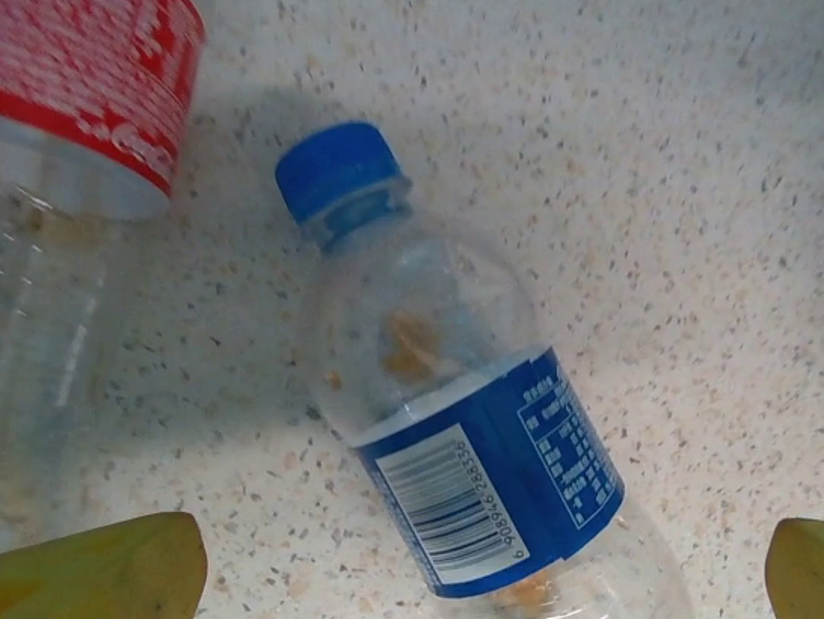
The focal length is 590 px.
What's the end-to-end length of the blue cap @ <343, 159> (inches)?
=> 1.1 inches or so.
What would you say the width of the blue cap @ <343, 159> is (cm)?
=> Probably around 1.6 centimetres.
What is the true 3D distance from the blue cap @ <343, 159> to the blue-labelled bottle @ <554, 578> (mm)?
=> It's about 108 millimetres.
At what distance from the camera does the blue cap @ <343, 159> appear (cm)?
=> Somewhere near 13.9 centimetres.
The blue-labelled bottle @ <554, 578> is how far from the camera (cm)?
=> 12.9 centimetres, roughly.
